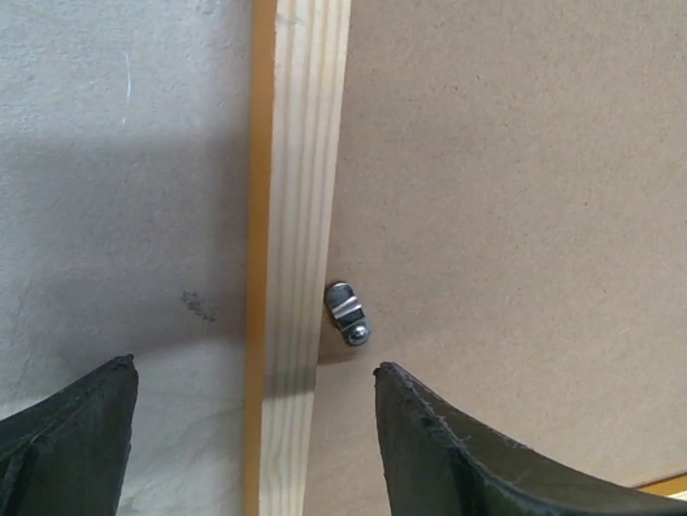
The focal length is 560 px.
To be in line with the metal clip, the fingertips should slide 0.025 m right.
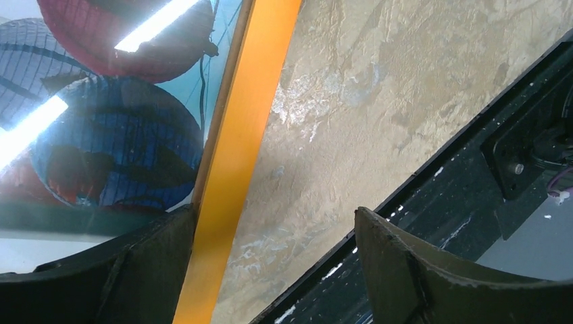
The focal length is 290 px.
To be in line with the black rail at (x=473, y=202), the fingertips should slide 0.165 m right.
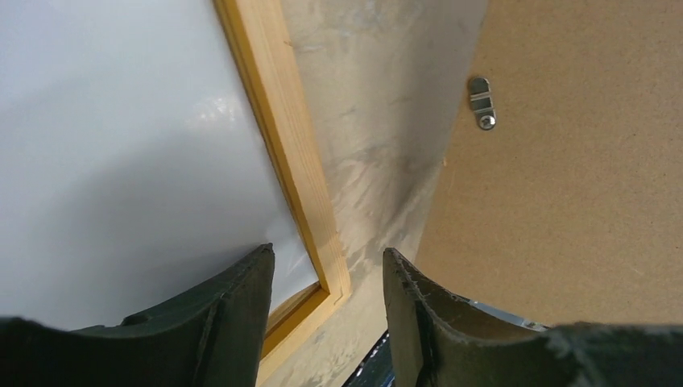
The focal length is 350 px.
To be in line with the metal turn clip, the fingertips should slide 0.100 m right.
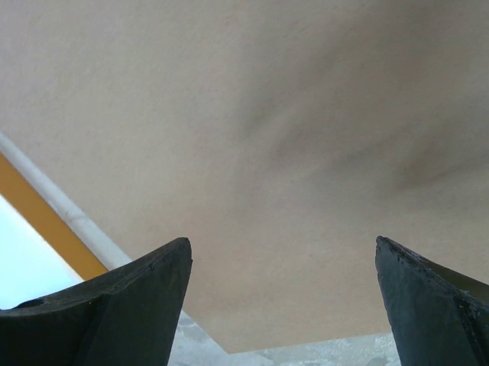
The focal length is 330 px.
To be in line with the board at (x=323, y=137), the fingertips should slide 0.020 m right.
